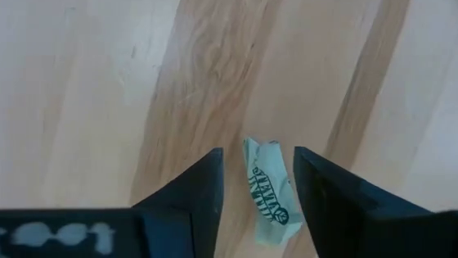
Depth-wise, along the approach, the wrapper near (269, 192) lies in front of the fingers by 1.1 centimetres.
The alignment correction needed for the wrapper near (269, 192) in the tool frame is 0.5 centimetres right and 2.5 centimetres down.
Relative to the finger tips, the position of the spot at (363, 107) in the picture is higher.
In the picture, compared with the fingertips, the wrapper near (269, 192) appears lower.
